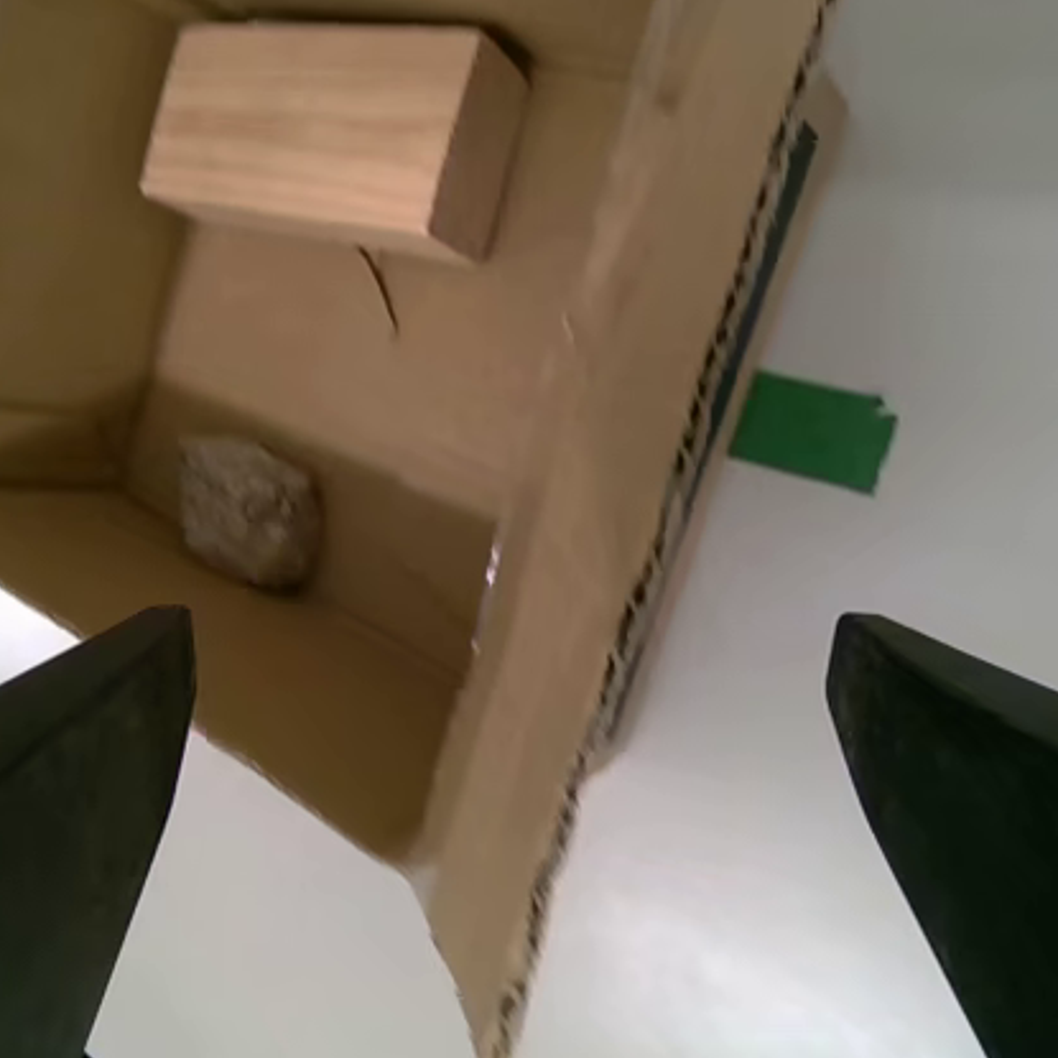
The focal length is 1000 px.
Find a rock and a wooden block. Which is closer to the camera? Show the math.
Rock: pixel (253, 523), depth ≈ 34.0 cm
Wooden block: pixel (345, 133), depth ≈ 29.9 cm
Depths: 29.9 < 34.0
Closer to the camera: wooden block
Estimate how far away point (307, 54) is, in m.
0.308
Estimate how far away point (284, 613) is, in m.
0.335
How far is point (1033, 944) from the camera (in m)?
0.077
